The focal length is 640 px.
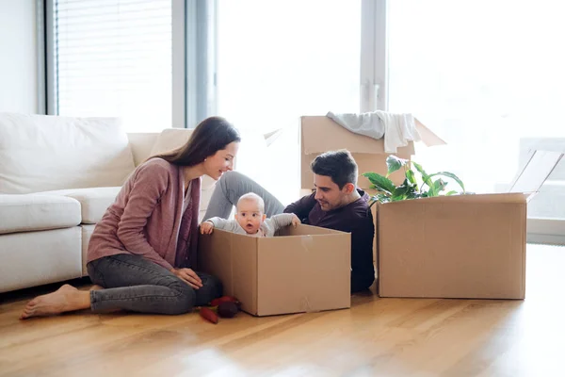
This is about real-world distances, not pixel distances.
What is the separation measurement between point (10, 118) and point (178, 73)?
1.63 m

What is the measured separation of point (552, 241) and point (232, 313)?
2616 mm

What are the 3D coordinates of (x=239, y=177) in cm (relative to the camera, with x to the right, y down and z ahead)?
(-20, -5, 295)

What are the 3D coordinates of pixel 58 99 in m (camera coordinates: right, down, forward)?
(-1.86, -0.74, 5.32)

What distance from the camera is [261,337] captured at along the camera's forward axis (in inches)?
76.3

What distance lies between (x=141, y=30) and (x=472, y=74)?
251 cm

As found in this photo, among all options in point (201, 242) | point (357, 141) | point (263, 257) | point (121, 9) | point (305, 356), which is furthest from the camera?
point (121, 9)

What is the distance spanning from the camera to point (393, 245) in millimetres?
2471

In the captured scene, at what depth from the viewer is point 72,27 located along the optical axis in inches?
206

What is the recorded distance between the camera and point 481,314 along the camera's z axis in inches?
88.7

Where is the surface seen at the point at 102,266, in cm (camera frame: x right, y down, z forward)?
(-66, 28, 234)

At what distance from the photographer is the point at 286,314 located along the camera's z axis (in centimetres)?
223

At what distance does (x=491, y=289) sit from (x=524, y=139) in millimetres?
1856

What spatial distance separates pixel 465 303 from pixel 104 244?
1.37 meters

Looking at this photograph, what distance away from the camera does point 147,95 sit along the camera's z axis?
4.95 meters

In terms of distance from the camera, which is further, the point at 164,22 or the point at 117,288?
the point at 164,22

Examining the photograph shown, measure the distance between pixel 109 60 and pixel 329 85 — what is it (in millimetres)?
1881

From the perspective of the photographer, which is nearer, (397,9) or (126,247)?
(126,247)

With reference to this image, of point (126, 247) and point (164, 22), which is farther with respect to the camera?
point (164, 22)

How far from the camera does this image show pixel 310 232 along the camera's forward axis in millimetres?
2488

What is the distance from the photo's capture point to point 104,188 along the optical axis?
10.1 feet

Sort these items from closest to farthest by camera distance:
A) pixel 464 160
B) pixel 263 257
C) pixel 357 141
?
pixel 263 257 → pixel 357 141 → pixel 464 160

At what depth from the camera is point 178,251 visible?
8.18 ft
